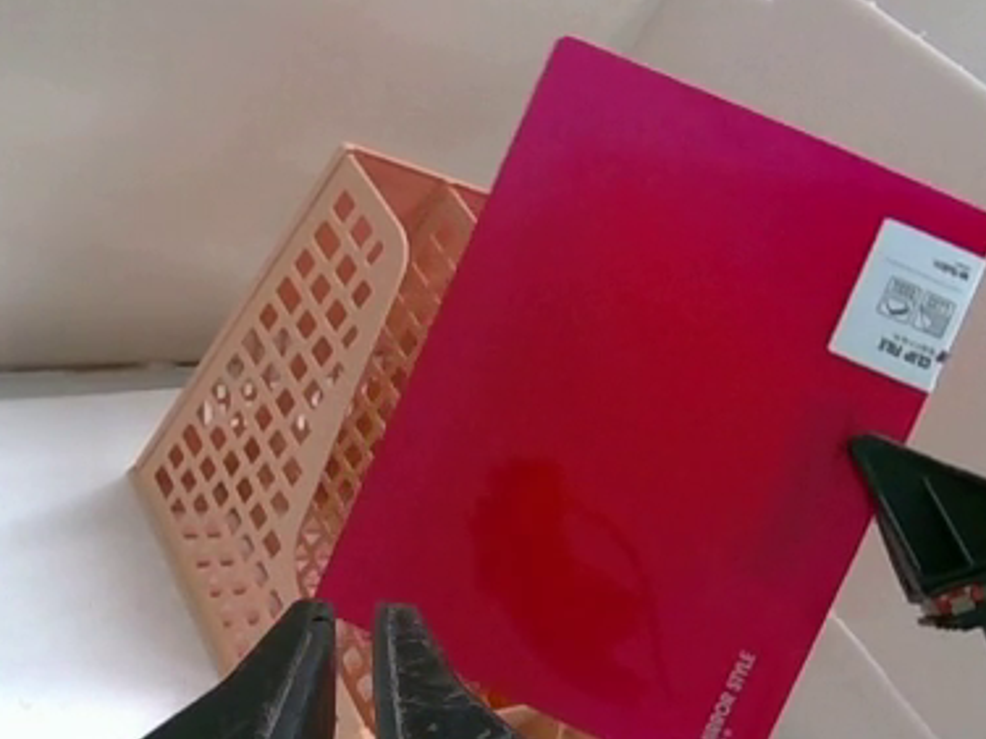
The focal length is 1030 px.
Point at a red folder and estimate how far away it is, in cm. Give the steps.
Location: (614, 504)
Edges: (530, 703), (783, 127)
Span in the image = sqrt((783 - 530)^2 + (703 - 127)^2) = 629 px
Actual span ≈ 30.5 cm
Depth = focal length * actual span / span in the image = 1030 * 30.5 / 629 = 49.9 cm
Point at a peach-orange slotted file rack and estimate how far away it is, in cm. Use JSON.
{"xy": [247, 478], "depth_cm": 60.6}
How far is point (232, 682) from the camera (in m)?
0.107
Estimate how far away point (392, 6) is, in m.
0.662
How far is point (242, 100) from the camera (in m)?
0.649
